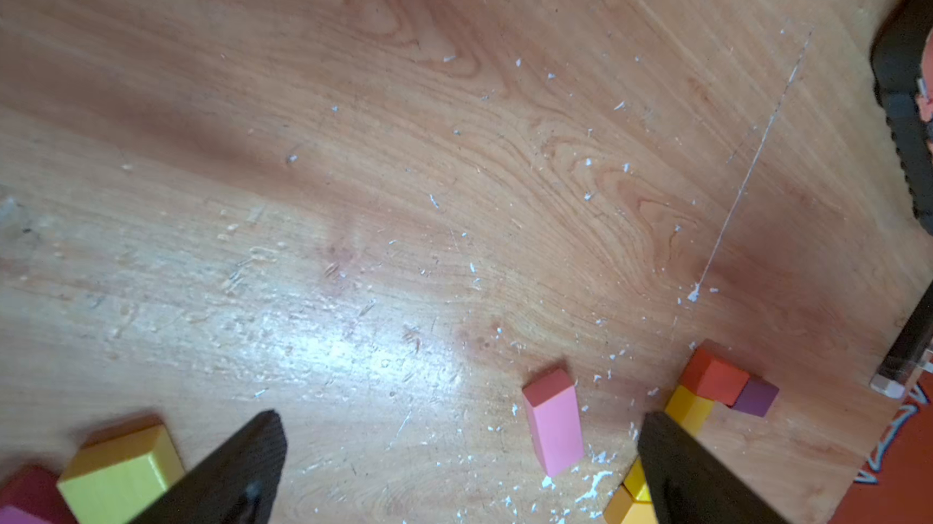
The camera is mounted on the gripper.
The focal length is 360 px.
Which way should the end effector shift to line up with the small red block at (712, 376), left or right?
right
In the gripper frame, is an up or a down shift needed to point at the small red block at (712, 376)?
down
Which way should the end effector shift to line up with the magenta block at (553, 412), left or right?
right
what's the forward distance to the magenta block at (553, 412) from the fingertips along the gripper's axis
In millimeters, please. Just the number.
82
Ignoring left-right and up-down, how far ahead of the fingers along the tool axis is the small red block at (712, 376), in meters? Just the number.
0.131
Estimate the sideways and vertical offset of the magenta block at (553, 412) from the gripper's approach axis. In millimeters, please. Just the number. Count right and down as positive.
[55, 102]
